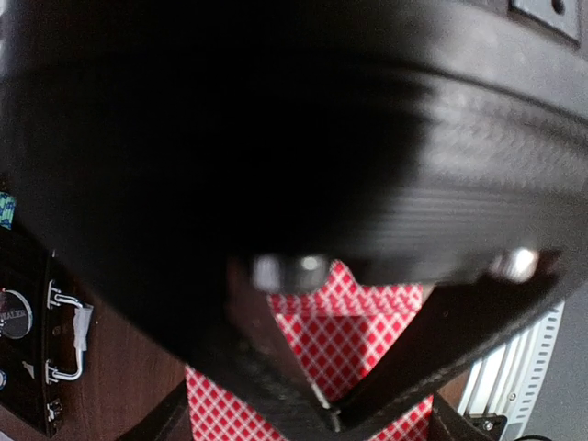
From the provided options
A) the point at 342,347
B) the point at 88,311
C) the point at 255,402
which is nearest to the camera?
the point at 255,402

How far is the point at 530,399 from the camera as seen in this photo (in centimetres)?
28.0

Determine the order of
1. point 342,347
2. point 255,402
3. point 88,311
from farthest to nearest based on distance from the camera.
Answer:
point 88,311 > point 342,347 > point 255,402

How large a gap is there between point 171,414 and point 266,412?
0.030 m

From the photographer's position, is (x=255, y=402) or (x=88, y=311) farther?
(x=88, y=311)

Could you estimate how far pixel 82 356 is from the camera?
263 millimetres

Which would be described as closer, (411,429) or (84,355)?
(411,429)

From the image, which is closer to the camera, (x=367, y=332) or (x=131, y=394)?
(x=367, y=332)

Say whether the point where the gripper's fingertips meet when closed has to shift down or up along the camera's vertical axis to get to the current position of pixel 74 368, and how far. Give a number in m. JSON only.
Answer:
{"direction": "down", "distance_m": 0.111}

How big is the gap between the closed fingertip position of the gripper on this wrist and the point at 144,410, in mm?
288

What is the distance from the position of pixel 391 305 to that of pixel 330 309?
15 millimetres

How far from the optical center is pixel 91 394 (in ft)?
0.882

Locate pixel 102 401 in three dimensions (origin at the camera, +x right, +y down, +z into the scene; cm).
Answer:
(-23.2, 20.0, 26.9)

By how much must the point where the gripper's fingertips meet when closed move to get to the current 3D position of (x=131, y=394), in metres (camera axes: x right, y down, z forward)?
(-0.188, 0.128, 0.178)

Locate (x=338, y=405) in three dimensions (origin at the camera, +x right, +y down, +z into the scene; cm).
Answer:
(0.9, 4.1, 6.4)

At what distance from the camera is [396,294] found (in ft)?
0.235

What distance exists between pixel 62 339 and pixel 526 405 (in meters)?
0.577

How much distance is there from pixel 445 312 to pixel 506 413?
0.390 meters

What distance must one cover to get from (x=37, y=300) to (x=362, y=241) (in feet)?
1.183

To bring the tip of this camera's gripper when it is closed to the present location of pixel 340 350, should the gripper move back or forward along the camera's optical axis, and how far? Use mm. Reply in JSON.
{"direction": "back", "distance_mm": 26}

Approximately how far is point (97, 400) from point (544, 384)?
553 mm

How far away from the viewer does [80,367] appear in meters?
0.261

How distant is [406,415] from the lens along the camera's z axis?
0.065 m

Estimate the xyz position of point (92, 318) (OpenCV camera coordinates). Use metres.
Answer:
(-0.228, 0.096, 0.274)

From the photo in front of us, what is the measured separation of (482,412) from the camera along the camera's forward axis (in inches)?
11.05

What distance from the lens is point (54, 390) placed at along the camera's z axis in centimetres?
25.2

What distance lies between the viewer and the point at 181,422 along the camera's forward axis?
63 mm
